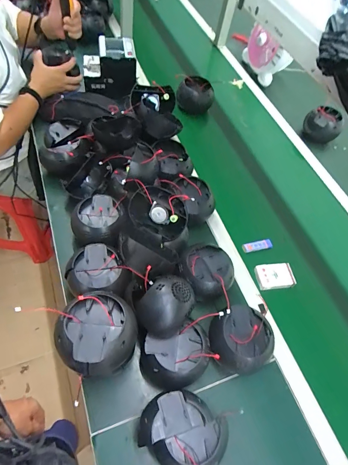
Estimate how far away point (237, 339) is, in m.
0.589
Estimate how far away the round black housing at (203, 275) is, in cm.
70.3
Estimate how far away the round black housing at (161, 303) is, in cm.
60.4
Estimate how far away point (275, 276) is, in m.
0.751
